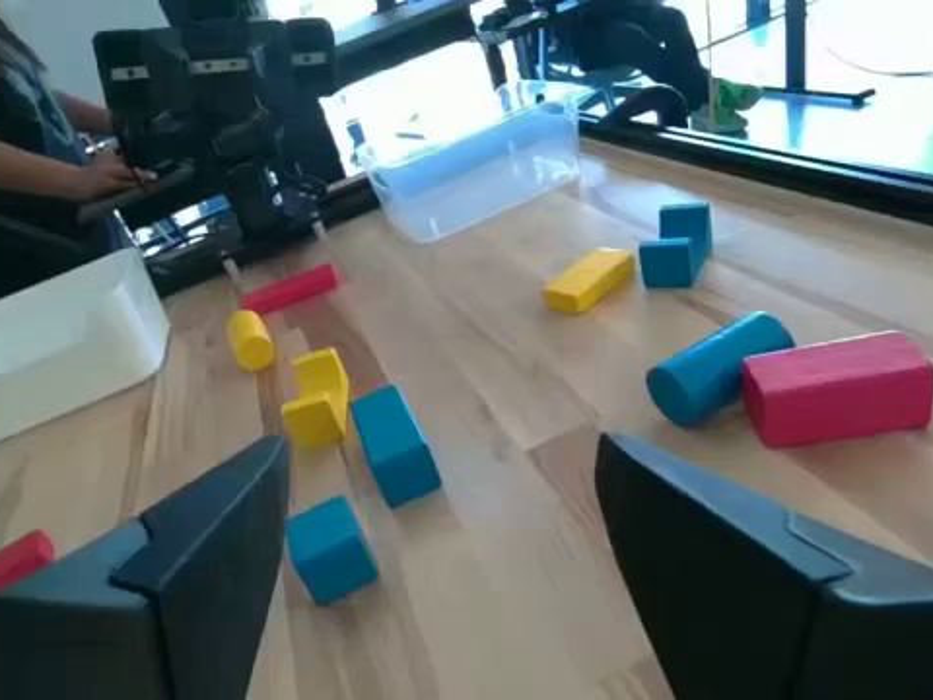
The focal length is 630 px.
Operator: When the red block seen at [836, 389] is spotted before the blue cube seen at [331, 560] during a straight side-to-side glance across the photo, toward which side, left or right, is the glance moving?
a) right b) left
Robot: b
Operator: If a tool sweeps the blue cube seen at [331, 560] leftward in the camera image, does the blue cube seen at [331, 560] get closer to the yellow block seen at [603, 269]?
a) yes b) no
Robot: b
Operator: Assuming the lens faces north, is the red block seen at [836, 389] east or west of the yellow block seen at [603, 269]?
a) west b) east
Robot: b
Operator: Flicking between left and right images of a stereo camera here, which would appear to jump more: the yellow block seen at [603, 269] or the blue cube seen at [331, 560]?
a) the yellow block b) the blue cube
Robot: b
